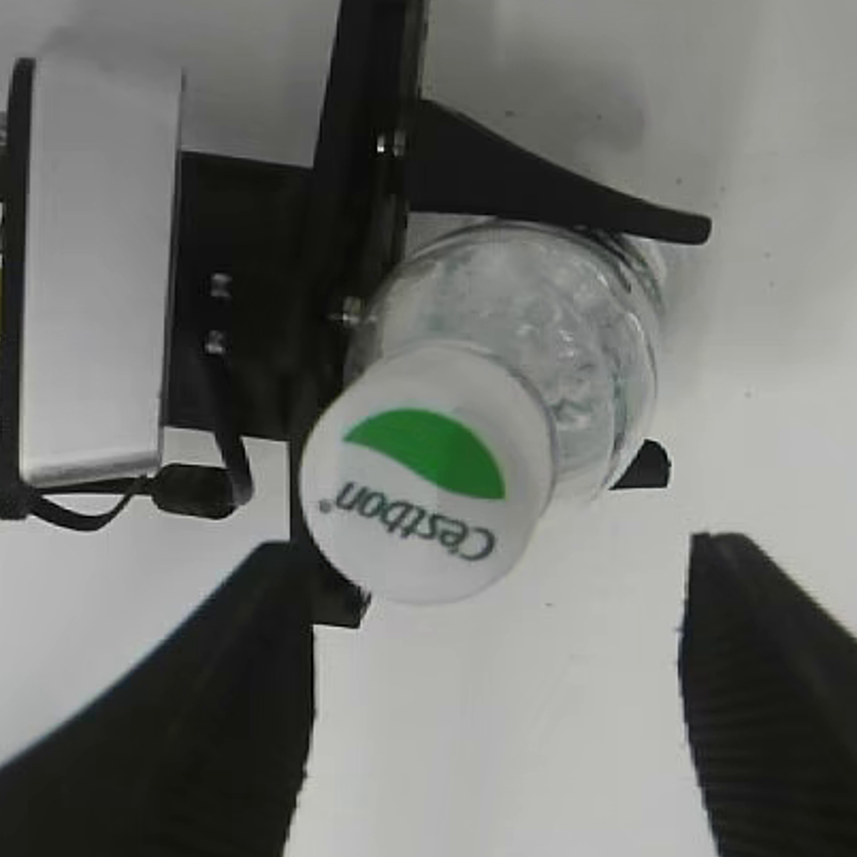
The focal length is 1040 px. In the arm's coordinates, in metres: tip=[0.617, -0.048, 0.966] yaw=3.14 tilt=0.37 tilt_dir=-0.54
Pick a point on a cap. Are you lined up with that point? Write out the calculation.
Cap: pixel (425, 472)
Going straight down, the gripper lands at: (587, 492)
Gap right in the picture ≈ -0.010 m
Gap up in the picture ≈ 0.016 m
Picture right, in the arm's axes = (cos(yaw), sin(yaw)) = (cos(3.14), sin(3.14)) = (-1.000, 0.002)
Picture up, in the arm's axes = (-sin(yaw), cos(yaw)) = (-0.002, -1.000)
Move = gap right × picture right + gap up × picture up = -0.010 × (-1.000, 0.002) + 0.016 × (-0.002, -1.000) = (0.010, -0.016) m
New position = tip + move = (0.617, -0.048) + (0.010, -0.016) = (0.627, -0.064) m
Length of the move = √(0.010² + (-0.016)²) = 0.019 m
Lined up (within 0.02 m)? 0.019 < 0.02, so yes
